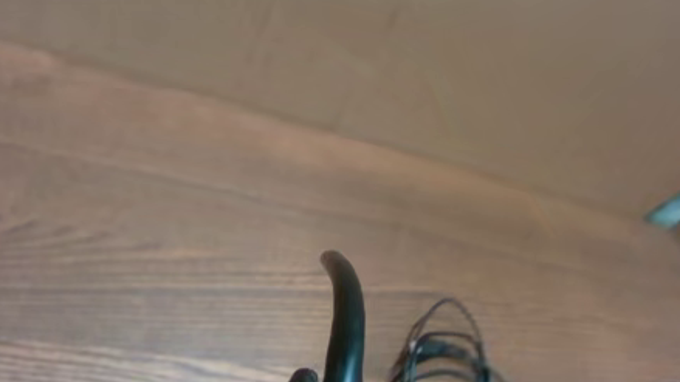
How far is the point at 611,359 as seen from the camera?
26.41 inches

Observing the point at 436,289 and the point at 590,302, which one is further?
the point at 590,302

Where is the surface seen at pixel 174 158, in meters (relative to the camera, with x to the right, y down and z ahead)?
(-0.193, -0.038, 0.585)

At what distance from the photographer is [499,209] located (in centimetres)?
79.7

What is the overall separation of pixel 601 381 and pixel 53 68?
784 millimetres

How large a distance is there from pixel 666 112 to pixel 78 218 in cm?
83.1

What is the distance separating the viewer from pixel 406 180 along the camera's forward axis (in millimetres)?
744

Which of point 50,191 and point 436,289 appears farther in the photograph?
point 436,289

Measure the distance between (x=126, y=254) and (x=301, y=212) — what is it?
21.1 centimetres

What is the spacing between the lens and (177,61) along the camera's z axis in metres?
0.65

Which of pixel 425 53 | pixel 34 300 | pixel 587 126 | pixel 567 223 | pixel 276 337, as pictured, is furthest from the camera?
pixel 567 223

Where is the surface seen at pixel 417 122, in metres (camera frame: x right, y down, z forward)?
(0.114, -0.100, 0.756)

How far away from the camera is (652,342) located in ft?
2.42

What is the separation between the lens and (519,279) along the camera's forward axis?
0.70 meters

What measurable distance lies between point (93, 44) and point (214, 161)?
0.21 m

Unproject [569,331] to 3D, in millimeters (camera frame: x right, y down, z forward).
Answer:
(309, 191, 673)

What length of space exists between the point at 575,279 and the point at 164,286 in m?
0.60

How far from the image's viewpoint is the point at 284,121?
0.72 meters

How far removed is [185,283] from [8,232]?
162mm

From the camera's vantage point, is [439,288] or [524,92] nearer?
[439,288]

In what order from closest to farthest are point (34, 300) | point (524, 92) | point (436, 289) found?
1. point (34, 300)
2. point (436, 289)
3. point (524, 92)

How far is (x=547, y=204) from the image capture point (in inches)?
34.06

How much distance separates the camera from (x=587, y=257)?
813mm
